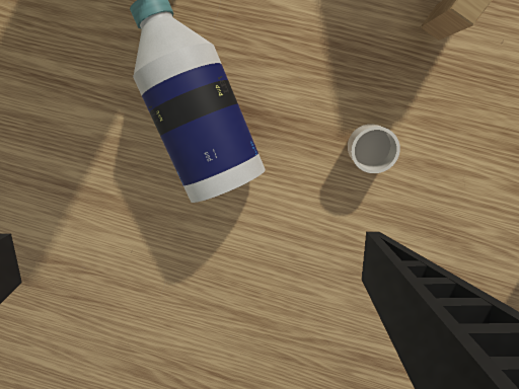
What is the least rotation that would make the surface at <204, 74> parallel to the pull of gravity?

Roughly 45°.

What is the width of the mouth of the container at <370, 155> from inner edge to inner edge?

Roughly 0.03 metres.

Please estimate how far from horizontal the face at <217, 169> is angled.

Roughly 12°.

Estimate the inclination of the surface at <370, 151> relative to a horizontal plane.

Roughly 0°.

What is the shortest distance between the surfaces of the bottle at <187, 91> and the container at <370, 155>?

Roughly 0.07 metres.

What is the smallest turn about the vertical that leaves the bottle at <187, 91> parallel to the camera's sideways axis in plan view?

Roughly 67°.

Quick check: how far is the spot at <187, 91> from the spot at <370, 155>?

Roughly 0.16 metres.

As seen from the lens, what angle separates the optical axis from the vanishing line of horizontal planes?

Roughly 74°.

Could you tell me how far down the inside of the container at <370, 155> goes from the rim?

Roughly 0.02 metres.

